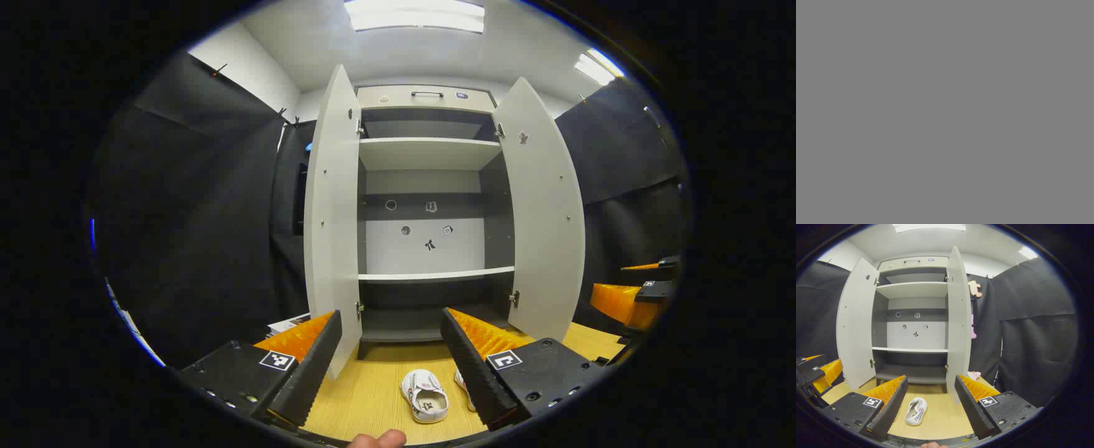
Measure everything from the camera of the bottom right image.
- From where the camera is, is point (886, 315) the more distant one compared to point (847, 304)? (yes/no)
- yes
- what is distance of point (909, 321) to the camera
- The camera is 589 mm from point (909, 321).
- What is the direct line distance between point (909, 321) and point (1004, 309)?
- The distance is about 976 mm.
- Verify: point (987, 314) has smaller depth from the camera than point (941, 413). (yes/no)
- no
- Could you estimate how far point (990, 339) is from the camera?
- Its depth is about 920 mm.
